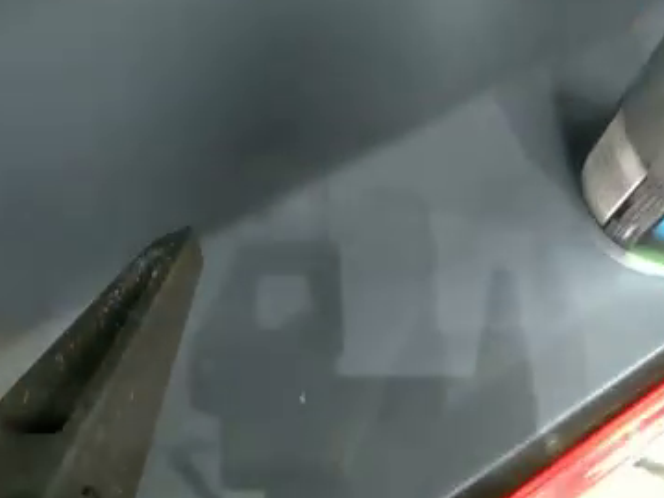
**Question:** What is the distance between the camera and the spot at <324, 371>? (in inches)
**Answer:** Somewhere near 8.1 in.

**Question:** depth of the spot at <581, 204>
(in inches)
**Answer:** The camera is 8.7 in from the spot at <581, 204>.

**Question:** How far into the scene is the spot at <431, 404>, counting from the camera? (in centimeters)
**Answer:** 19.8 cm from the camera.

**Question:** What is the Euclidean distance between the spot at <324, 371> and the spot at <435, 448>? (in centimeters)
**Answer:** ~4.5 cm

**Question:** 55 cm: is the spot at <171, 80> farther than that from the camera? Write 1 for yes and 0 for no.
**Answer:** 0

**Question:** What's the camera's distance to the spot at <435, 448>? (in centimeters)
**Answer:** Approximately 19.3 cm.

